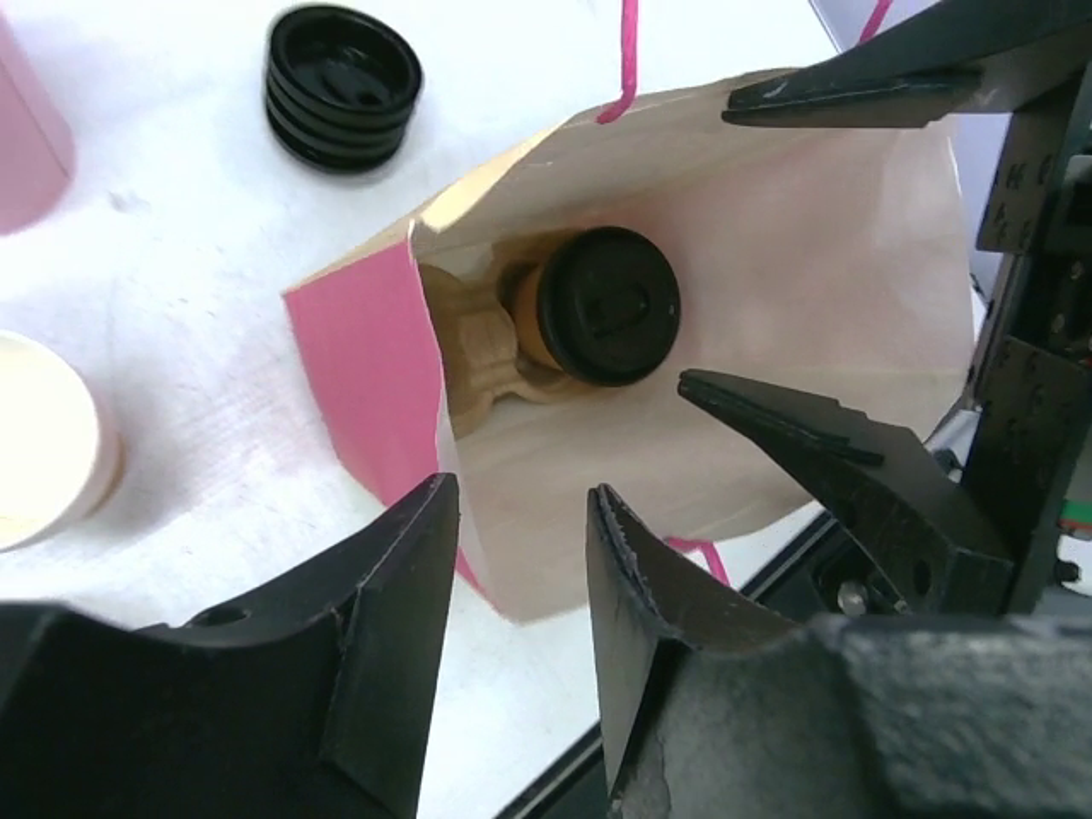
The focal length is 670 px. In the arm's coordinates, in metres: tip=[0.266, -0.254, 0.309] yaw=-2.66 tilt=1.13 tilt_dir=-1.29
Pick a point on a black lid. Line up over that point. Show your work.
Black lid: pixel (608, 289)
Going straight down, the gripper lands at: (361, 530)
Error right in the picture: about 0.108 m
Error up in the picture: about 0.129 m
Picture right, in the arm's axes = (cos(yaw), sin(yaw)) = (cos(-2.66), sin(-2.66)) = (-0.886, -0.463)
Picture up, in the arm's axes = (-sin(yaw), cos(yaw)) = (0.463, -0.886)
Move = error right * picture right + error up * picture up = 0.108 * (-0.886, -0.463) + 0.129 * (0.463, -0.886) = (-0.036, -0.164) m
New position = tip + move = (0.266, -0.254) + (-0.036, -0.164) = (0.230, -0.418) m
Length of the move = sqrt((-0.036)^2 + (-0.164)^2) = 0.168 m
Lined up before the move (within 0.02 m)? 0.168 >= 0.02, so no
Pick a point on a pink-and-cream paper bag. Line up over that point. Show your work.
Pink-and-cream paper bag: pixel (813, 246)
Going straight down, the gripper lands at: (361, 530)
Error right in the picture: about 0.169 m
Error up in the picture: about 0.126 m
Picture right, in the arm's axes = (cos(yaw), sin(yaw)) = (cos(-2.66), sin(-2.66)) = (-0.886, -0.463)
Picture up, in the arm's axes = (-sin(yaw), cos(yaw)) = (0.463, -0.886)
Move = error right * picture right + error up * picture up = 0.169 * (-0.886, -0.463) + 0.126 * (0.463, -0.886) = (-0.091, -0.190) m
New position = tip + move = (0.266, -0.254) + (-0.091, -0.190) = (0.175, -0.444) m
Length of the move = sqrt((-0.091)^2 + (-0.190)^2) = 0.211 m
Lined up before the move (within 0.02 m)? 0.211 >= 0.02, so no
